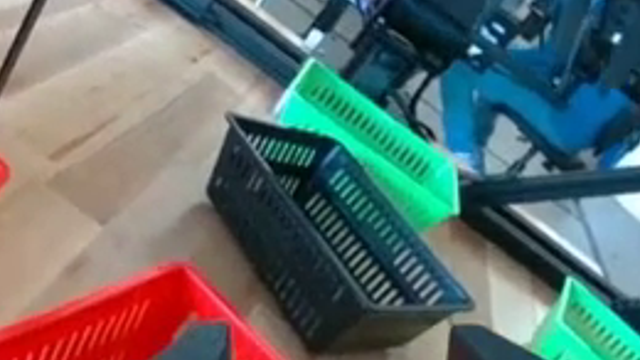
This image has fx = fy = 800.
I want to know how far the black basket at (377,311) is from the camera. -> 16.6 in
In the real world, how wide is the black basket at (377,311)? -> 6.4 in
